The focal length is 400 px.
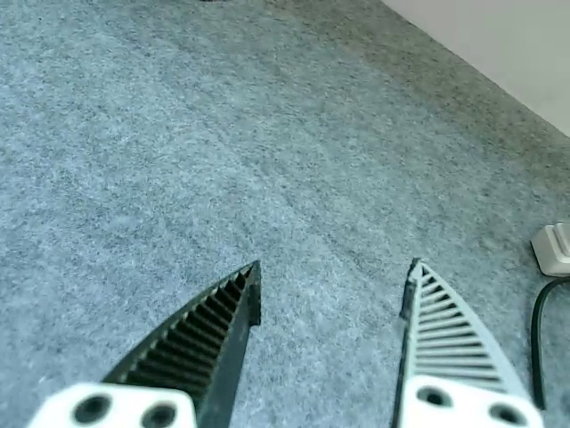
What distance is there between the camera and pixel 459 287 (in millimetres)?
241

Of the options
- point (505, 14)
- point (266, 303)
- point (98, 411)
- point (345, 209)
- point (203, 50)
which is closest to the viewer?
point (98, 411)

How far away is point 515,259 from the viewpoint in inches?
10.51

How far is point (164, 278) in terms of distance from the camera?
0.651 feet

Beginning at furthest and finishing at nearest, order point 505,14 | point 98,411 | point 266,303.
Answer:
point 505,14
point 266,303
point 98,411

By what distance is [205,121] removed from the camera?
276mm

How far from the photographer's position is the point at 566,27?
36.2cm

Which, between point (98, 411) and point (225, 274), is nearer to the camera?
point (98, 411)

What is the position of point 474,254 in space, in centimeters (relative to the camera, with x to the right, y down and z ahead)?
(12.1, 2.5, 26.1)

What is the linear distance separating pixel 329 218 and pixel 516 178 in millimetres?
177

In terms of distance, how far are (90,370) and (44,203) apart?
0.092m

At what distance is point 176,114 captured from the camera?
10.76 inches

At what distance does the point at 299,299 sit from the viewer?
0.210m

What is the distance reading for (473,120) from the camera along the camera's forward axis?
1.197ft

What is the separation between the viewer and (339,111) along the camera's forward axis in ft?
1.066

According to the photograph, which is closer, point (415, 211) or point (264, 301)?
point (264, 301)

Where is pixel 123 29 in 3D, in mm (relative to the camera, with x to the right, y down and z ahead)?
(-128, -146, 317)

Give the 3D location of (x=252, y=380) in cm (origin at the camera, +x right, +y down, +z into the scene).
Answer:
(-1.5, 7.3, 17.9)

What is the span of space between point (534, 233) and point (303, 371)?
0.675 ft

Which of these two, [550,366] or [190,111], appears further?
[190,111]

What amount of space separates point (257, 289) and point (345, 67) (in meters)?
0.299

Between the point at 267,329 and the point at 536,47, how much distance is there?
0.379 metres

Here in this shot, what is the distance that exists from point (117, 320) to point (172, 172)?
0.095 meters
